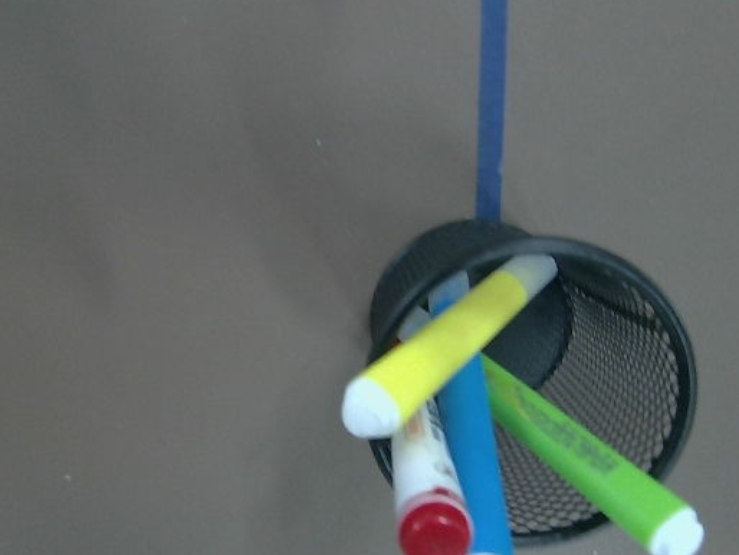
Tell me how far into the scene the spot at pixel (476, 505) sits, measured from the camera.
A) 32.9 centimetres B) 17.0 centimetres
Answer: B
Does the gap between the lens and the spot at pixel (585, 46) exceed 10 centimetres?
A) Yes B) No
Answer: A
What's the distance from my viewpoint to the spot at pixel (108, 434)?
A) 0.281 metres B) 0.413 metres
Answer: A
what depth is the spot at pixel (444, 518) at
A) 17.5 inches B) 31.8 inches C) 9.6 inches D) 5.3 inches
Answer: D
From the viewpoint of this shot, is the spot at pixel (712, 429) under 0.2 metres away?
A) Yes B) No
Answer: B
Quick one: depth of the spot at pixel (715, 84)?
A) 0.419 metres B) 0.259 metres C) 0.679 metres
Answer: B
